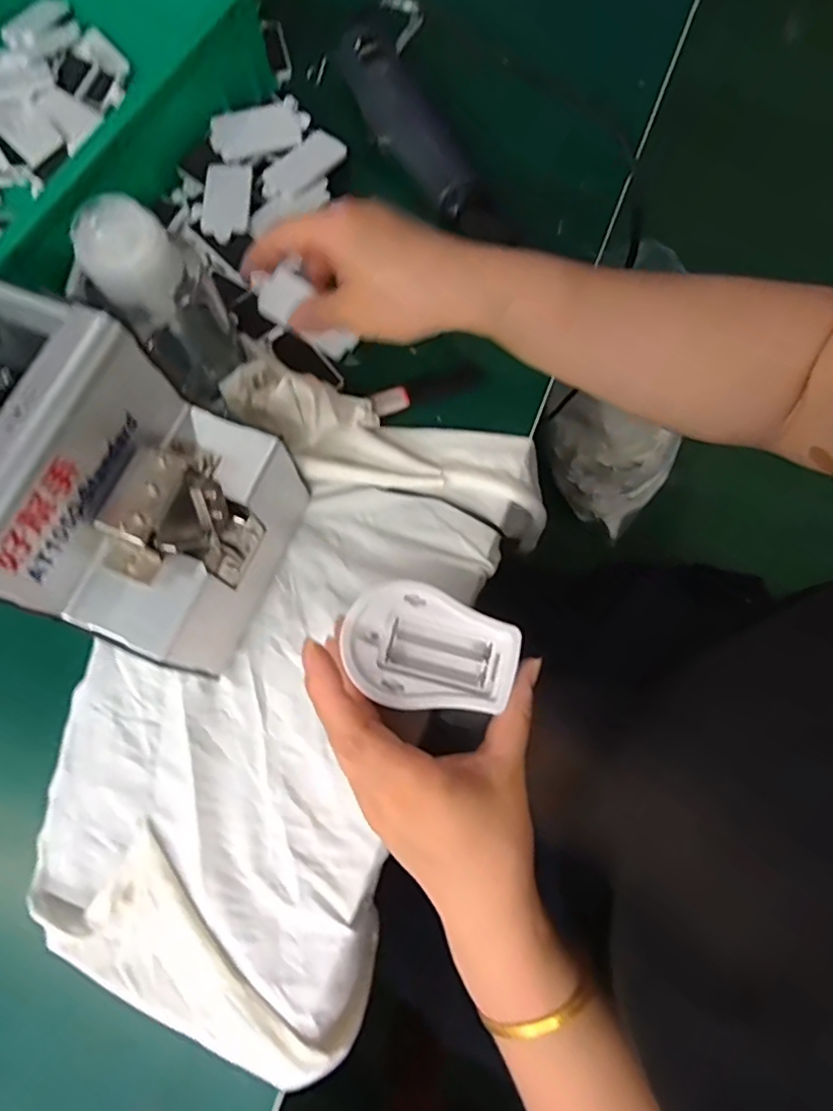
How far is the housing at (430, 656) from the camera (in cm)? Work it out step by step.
Endpoints: (338, 646), (522, 646)
True size ~ 9.4 cm
Size in pixels = 522 - 338 = 184 px
Focal length ~ 580 px
Depth = focal length * true size / size in pixels = 580 * 9.4 / 184 = 29.6 cm
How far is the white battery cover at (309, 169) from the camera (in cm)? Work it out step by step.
Endpoints: (264, 197), (337, 139)
True size ~ 6.9 cm
Size in pixels = sqrt((337 - 264)**2 + (197 - 139)**2) = 93 px
Depth = focal length * true size / size in pixels = 580 * 6.9 / 93 = 43.0 cm
